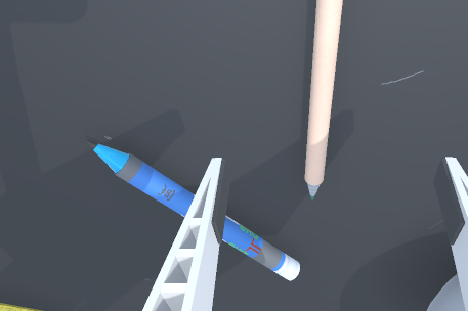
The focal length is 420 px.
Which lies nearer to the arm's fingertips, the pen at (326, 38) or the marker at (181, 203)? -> pen
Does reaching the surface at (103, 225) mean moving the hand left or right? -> left
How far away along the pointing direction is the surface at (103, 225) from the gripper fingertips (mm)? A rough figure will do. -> 40
